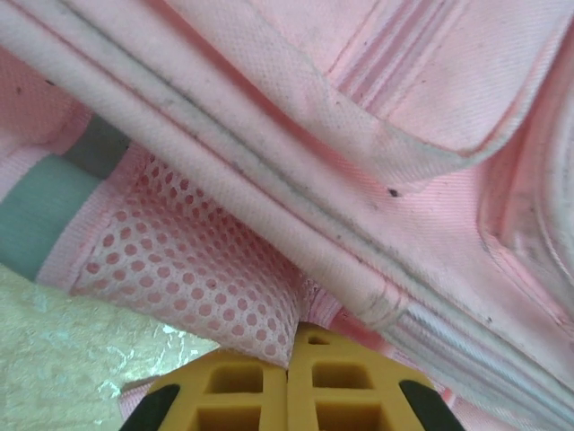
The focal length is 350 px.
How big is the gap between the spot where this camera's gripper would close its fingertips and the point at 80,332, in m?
0.085

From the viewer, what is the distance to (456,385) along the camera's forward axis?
0.306 ft

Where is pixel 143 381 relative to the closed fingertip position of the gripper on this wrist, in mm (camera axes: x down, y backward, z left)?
(31, -41, 55)

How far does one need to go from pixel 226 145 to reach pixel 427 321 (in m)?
0.059

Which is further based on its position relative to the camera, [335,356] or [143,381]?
[143,381]

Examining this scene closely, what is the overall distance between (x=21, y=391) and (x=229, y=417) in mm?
111

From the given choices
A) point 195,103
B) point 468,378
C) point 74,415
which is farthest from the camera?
point 74,415

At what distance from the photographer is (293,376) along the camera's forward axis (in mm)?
66

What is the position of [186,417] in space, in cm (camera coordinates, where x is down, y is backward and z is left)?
(3.3, -5.6, 1.6)

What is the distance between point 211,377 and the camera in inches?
2.67

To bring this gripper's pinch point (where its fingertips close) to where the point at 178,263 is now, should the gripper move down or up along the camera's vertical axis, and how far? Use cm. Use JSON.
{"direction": "up", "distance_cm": 2.5}

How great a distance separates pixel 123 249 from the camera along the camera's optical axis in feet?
0.204

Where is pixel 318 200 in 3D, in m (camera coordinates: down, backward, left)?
(-0.002, -0.070, -0.007)

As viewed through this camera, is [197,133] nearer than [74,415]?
Yes

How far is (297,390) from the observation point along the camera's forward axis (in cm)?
6.2

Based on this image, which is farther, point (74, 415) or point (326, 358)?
point (74, 415)

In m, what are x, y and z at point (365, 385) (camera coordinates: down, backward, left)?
(0.034, -0.068, -0.016)

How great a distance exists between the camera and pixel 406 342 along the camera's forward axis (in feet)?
0.268

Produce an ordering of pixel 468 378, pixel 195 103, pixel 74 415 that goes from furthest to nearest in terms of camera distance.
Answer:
pixel 74 415
pixel 468 378
pixel 195 103

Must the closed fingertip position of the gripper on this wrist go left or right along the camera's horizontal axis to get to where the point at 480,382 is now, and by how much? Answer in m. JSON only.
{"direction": "right", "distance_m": 0.052}

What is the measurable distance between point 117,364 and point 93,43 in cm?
12.0

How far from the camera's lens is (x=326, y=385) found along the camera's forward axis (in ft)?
0.243

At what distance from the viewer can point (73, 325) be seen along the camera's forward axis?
0.420ft

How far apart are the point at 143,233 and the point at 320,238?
0.114 feet

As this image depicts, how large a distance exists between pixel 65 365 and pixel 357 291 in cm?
11.7

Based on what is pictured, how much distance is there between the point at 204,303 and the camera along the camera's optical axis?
0.068 metres
